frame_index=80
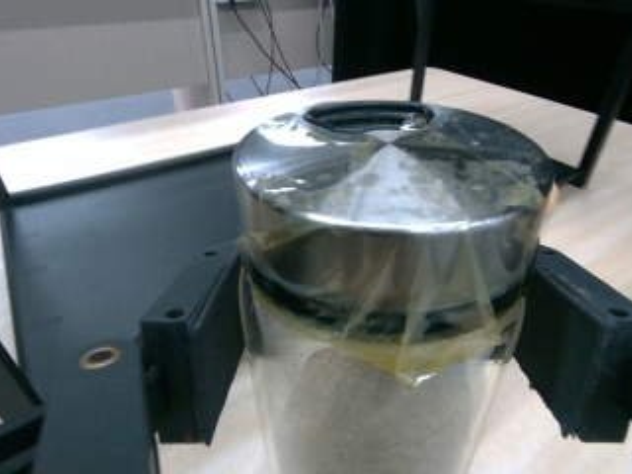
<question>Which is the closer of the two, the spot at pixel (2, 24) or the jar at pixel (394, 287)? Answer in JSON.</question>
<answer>{"result": "jar at pixel (394, 287)"}</answer>
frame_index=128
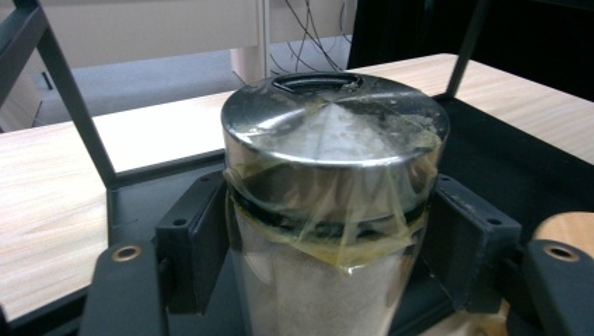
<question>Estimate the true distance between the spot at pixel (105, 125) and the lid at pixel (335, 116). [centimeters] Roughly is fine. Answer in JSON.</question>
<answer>{"result_cm": 40}</answer>
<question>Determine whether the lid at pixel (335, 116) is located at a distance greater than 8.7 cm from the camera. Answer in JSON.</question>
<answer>{"result": false}</answer>
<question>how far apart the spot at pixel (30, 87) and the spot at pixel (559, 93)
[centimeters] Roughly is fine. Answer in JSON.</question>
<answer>{"result_cm": 187}</answer>
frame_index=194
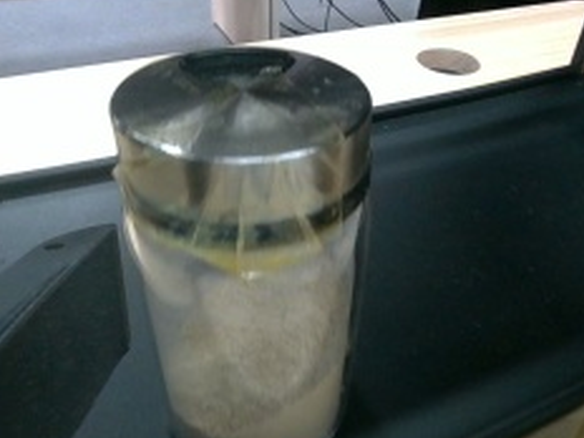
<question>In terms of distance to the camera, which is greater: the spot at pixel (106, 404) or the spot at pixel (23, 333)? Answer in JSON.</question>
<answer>{"result": "spot at pixel (106, 404)"}</answer>
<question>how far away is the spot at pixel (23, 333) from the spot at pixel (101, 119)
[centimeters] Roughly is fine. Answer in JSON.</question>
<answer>{"result_cm": 33}</answer>
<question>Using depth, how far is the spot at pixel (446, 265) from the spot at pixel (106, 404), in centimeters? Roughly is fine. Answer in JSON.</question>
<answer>{"result_cm": 16}</answer>
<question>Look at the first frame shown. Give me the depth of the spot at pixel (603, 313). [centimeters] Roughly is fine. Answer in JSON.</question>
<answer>{"result_cm": 7}</answer>
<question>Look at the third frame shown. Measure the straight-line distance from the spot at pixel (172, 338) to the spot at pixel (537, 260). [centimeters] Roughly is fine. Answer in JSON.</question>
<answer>{"result_cm": 19}</answer>
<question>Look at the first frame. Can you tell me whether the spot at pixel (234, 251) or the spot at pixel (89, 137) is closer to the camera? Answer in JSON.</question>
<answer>{"result": "spot at pixel (234, 251)"}</answer>
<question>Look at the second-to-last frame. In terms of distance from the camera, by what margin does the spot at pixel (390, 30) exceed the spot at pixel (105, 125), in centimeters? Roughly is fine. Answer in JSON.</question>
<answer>{"result_cm": 74}</answer>
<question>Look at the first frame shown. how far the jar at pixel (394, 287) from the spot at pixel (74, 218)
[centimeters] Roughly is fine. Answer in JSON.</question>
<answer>{"result_cm": 32}</answer>
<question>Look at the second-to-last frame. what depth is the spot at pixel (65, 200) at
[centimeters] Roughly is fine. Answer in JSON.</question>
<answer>{"result_cm": 27}</answer>
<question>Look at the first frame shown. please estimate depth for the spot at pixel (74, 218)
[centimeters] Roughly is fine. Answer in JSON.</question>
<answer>{"result_cm": 31}</answer>
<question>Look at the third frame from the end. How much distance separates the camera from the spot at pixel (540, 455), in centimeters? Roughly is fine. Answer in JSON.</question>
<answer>{"result_cm": 17}</answer>
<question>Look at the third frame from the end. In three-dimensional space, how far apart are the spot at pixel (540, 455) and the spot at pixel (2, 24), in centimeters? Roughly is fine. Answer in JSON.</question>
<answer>{"result_cm": 166}</answer>
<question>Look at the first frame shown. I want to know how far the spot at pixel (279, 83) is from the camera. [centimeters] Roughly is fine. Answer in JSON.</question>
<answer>{"result_cm": 180}</answer>
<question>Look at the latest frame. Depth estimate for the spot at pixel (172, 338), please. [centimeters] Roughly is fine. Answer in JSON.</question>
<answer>{"result_cm": 16}</answer>
